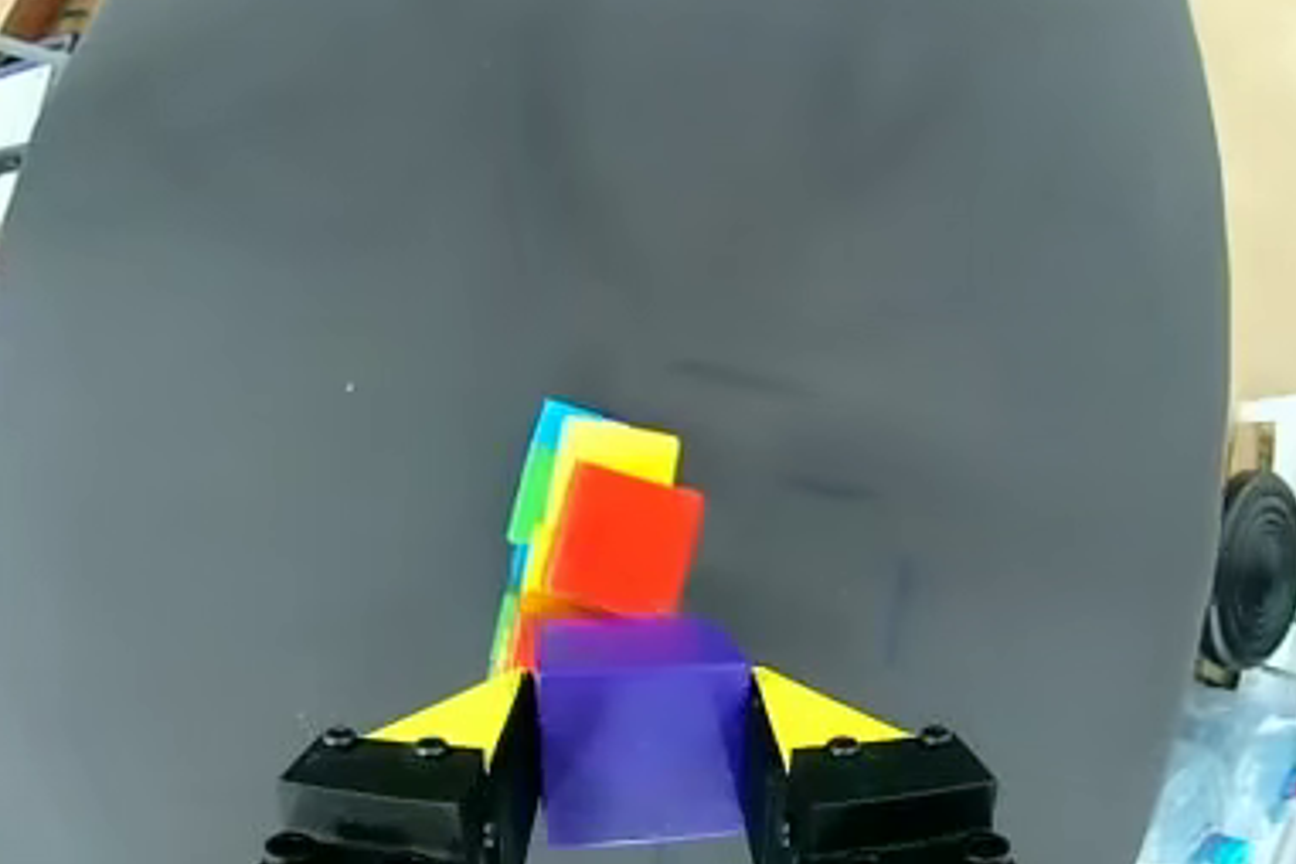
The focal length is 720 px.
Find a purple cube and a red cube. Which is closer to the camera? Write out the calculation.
Purple cube: at (637, 695), depth: about 10.1 cm
Red cube: at (624, 542), depth: about 15.5 cm
Depths: 10.1 < 15.5
Closer: purple cube
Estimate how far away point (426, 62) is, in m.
0.276
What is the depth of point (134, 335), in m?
0.247
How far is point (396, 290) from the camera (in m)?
0.267
